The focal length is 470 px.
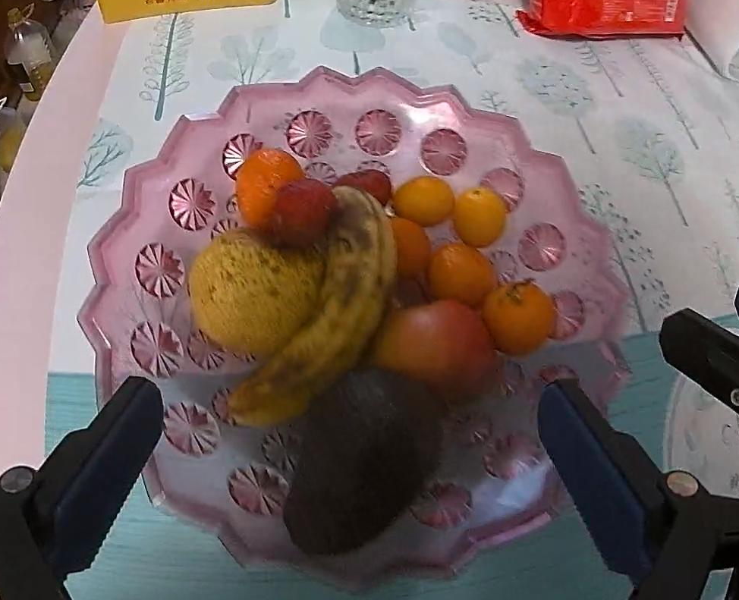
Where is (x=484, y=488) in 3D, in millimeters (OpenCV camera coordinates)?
(56, 92, 209)

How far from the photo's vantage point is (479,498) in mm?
204

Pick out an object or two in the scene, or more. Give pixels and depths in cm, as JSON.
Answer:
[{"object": "pink scalloped tray", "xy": [136, 224], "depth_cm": 22.1}, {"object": "red apple", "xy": [435, 350], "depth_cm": 21.1}, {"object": "yellow-brown pear", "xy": [253, 289], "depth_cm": 20.5}, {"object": "mandarin", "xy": [519, 317], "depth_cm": 23.1}]

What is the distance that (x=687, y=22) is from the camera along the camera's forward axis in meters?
0.50

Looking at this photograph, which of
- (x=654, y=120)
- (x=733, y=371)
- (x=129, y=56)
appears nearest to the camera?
(x=733, y=371)

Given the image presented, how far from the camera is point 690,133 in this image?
40.8 cm

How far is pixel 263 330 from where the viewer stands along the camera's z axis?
8.27 inches

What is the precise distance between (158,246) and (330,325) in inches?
4.23

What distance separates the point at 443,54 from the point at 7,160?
4.179ft

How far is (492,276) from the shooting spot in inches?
10.19

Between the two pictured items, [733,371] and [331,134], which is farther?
[331,134]

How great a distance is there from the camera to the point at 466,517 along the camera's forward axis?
0.638 ft

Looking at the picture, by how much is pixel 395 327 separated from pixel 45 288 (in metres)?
0.23

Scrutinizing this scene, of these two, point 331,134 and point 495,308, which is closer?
point 495,308

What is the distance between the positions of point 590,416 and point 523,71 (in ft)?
1.30

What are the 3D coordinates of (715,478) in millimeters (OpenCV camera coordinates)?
(269, 146, 271)

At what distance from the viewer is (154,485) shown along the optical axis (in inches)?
6.61

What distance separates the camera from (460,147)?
0.28 metres
